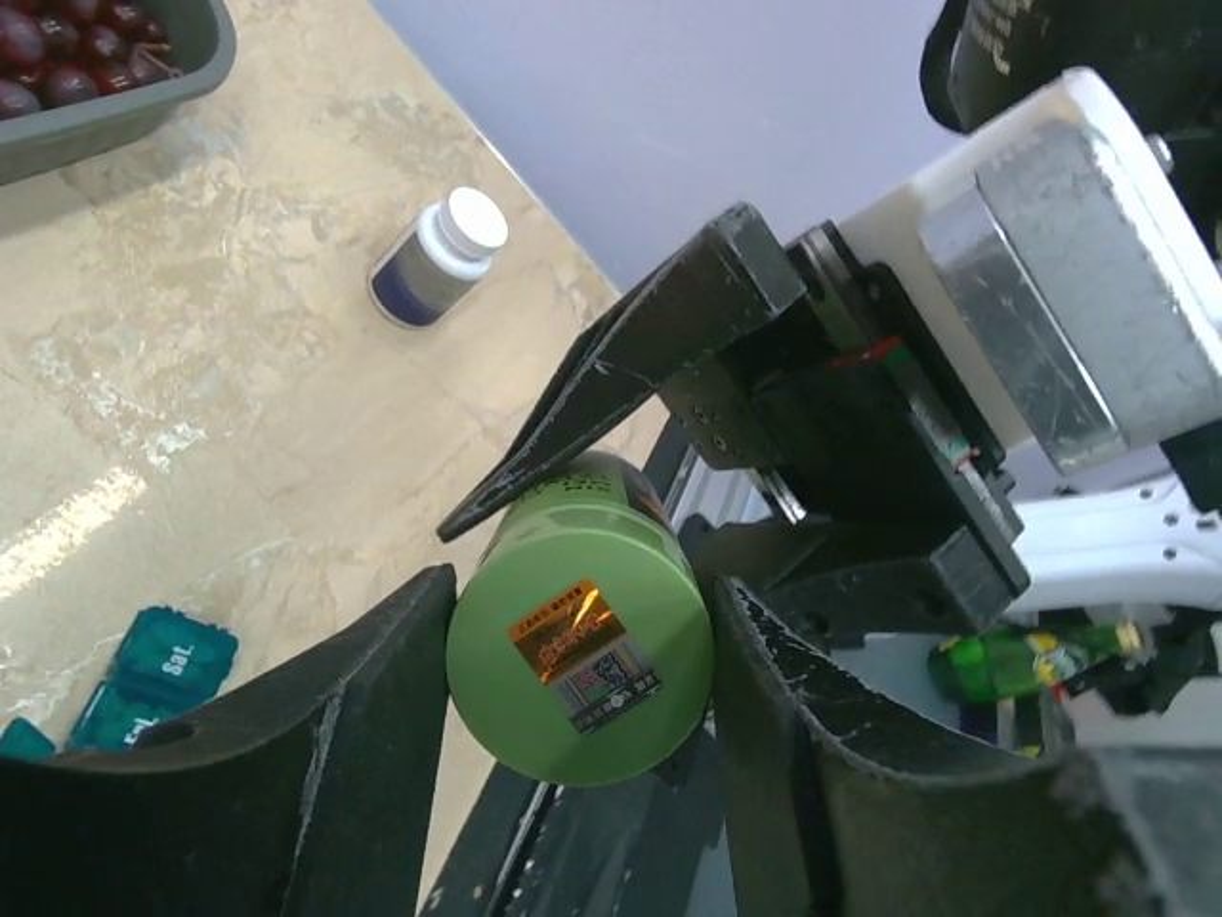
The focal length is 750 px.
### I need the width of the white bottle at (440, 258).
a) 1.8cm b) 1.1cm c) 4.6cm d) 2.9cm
c)

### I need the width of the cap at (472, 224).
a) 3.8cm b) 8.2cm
a)

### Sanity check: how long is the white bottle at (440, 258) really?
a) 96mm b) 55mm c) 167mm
a)

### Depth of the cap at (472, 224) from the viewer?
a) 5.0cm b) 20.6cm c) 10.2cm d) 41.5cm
d)

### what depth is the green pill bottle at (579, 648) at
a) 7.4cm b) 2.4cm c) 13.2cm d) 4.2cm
c)

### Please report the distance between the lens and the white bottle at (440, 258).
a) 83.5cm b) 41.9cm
b)

